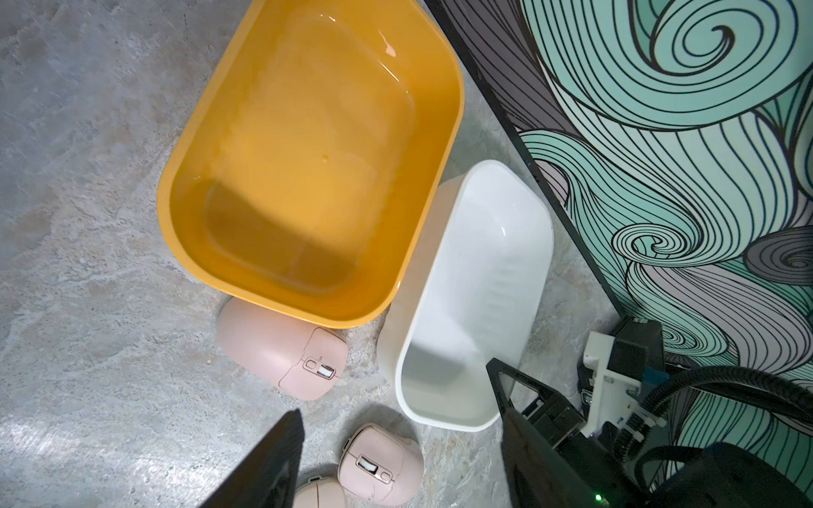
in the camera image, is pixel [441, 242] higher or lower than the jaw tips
higher

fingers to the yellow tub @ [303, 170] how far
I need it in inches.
approximately 8.4 inches

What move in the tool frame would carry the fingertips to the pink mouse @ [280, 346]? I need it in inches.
left 3.6 inches / down 2.6 inches / forward 4.1 inches

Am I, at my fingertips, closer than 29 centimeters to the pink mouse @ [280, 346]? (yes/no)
yes

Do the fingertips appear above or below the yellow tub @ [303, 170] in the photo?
below

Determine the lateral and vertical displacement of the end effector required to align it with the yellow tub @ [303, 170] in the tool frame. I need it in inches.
left 3.4 inches / up 1.6 inches

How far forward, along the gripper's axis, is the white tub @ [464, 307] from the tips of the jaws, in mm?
approximately 230 millimeters

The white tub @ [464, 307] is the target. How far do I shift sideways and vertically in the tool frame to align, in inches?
right 3.1 inches / down 4.9 inches

